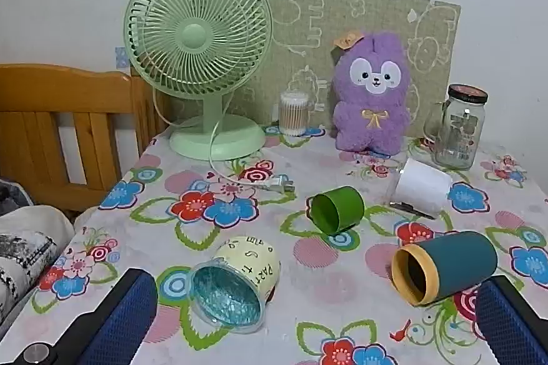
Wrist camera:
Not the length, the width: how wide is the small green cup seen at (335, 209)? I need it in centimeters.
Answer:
5.0 cm
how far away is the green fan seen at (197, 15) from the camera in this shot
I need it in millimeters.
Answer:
478 mm
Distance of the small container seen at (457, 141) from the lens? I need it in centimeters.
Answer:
63.6 cm
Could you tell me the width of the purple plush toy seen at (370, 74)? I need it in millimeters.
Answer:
124 mm
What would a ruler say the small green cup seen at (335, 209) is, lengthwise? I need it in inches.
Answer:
2.8 in
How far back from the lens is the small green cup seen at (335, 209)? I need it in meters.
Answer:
0.445 m
